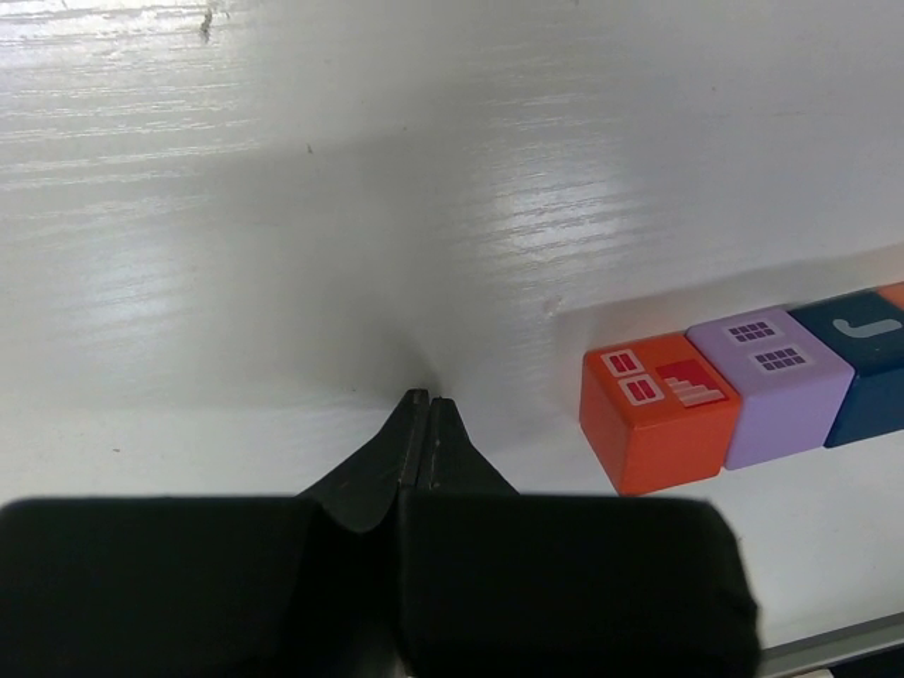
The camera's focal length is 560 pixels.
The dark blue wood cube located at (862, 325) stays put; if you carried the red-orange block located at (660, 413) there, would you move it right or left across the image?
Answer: right
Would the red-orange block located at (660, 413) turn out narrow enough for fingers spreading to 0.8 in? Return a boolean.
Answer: false
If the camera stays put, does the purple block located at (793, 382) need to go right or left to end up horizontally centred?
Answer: left
